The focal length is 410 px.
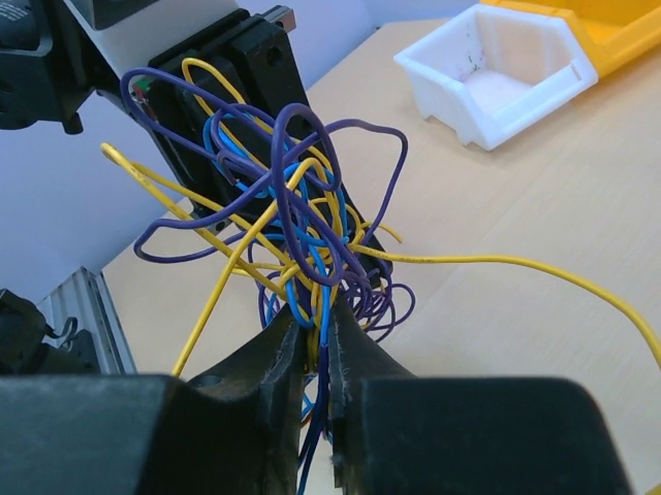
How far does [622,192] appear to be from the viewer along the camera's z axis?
32.3cm

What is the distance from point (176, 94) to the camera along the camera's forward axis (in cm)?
15.6

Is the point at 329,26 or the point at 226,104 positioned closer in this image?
the point at 226,104

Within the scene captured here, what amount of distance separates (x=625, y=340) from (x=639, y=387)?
3.0 cm

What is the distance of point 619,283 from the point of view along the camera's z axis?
0.279m

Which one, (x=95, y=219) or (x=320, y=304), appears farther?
(x=95, y=219)

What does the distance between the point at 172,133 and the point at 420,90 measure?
1.258 ft

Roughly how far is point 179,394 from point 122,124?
2.409 ft

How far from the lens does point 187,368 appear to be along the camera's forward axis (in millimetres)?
419

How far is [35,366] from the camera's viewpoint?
41.9 centimetres

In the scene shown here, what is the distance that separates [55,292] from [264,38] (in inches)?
27.55

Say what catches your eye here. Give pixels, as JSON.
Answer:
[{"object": "cables", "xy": [294, 196]}]

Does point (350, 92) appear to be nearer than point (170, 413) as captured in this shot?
No

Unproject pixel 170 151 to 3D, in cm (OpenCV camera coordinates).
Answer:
(-7.1, -4.4, 17.8)

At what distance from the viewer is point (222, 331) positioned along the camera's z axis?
43.2cm

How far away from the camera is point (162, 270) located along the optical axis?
570 millimetres

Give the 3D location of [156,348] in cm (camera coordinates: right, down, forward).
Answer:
(-20.2, 11.2, 46.5)

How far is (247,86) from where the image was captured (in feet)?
0.556
